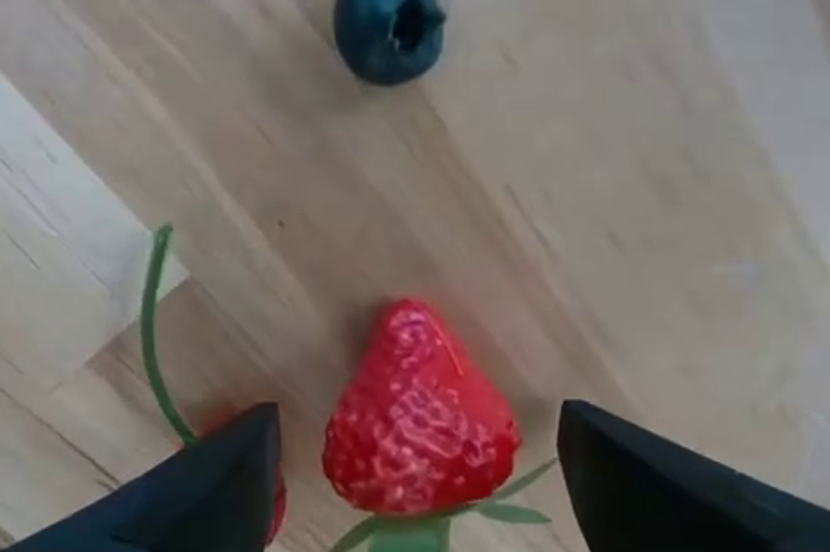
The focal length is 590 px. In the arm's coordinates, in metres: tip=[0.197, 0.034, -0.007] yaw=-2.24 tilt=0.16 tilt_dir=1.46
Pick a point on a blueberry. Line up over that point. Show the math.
Blueberry: pixel (388, 33)
Going straight down, the gripper lands at: (428, 425)
Gap right in the picture ≈ -0.008 m
Gap up in the picture ≈ 0.065 m
Picture right, in the arm's axes = (cos(yaw), sin(yaw)) = (cos(-2.24), sin(-2.24)) = (-0.620, -0.784)
Picture up, in the arm's axes = (-sin(yaw), cos(yaw)) = (0.784, -0.620)
Move = gap right × picture right + gap up × picture up = -0.008 × (-0.620, -0.784) + 0.065 × (0.784, -0.620) = (0.056, -0.034) m
Goal = tip + move = (0.197, 0.034) + (0.056, -0.034) = (0.253, 0.000) m
Distance to move = √(0.056² + (-0.034)²) = 0.066 m
Lined up already (within 0.02 m)? 0.066 ≥ 0.02, so no
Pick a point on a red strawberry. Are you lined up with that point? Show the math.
Red strawberry: pixel (414, 397)
Going straight down, the gripper lands at: (428, 425)
Gap right in the picture ≈ -0.002 m
Gap up in the picture ≈ 0.012 m
Picture right, in the arm's axes = (cos(yaw), sin(yaw)) = (cos(-2.24), sin(-2.24)) = (-0.620, -0.784)
Picture up, in the arm's axes = (-sin(yaw), cos(yaw)) = (0.784, -0.620)
Move = gap right × picture right + gap up × picture up = -0.002 × (-0.620, -0.784) + 0.012 × (0.784, -0.620) = (0.011, -0.006) m
Goal = tip + move = (0.197, 0.034) + (0.011, -0.006) = (0.208, 0.028) m
Distance to move = √(0.011² + (-0.006)²) = 0.013 m
Lined up (within 0.02 m)? 0.013 < 0.02, so yes
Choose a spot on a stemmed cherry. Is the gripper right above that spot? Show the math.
Stemmed cherry: pixel (148, 334)
Going straight down, the gripper lands at: (428, 425)
Gap right in the picture ≈ -0.054 m
Gap up in the picture ≈ 0.013 m
Picture right, in the arm's axes = (cos(yaw), sin(yaw)) = (cos(-2.24), sin(-2.24)) = (-0.620, -0.784)
Picture up, in the arm's axes = (-sin(yaw), cos(yaw)) = (0.784, -0.620)
Move = gap right × picture right + gap up × picture up = -0.054 × (-0.620, -0.784) + 0.013 × (0.784, -0.620) = (0.044, 0.034) m
Goal = tip + move = (0.197, 0.034) + (0.044, 0.034) = (0.241, 0.068) m
Distance to move = √(0.044² + 0.034²) = 0.056 m
Lined up (within 0.02 m)? 0.056 ≥ 0.02, so no
